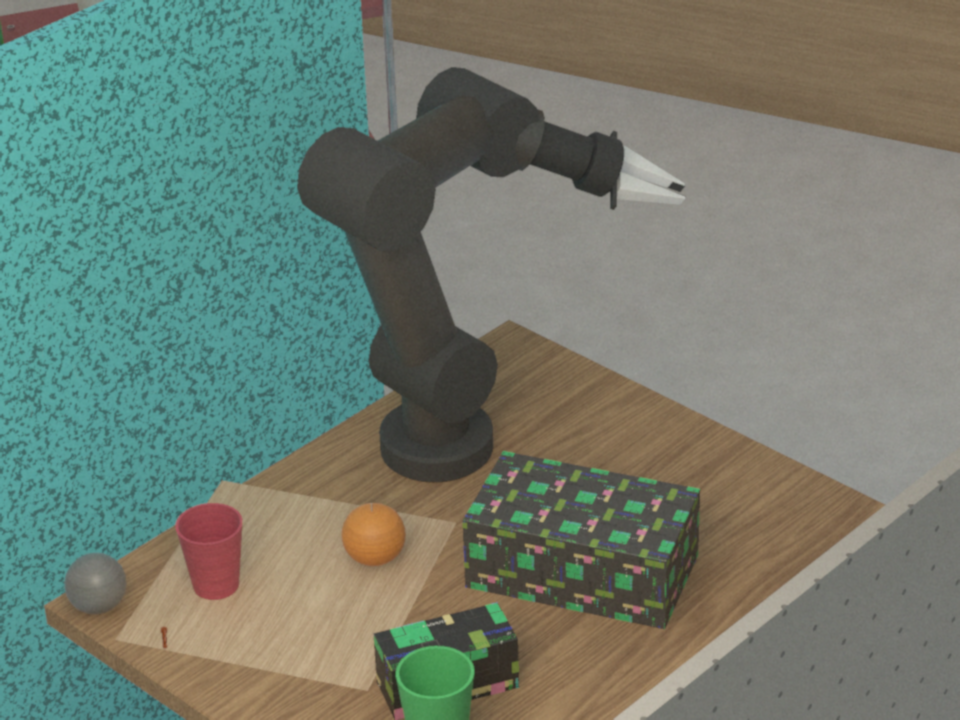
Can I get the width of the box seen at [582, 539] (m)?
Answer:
0.16 m
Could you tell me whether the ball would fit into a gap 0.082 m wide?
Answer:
yes
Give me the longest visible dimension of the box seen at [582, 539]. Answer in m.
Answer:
0.26 m
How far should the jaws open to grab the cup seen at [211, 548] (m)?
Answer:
0.06 m
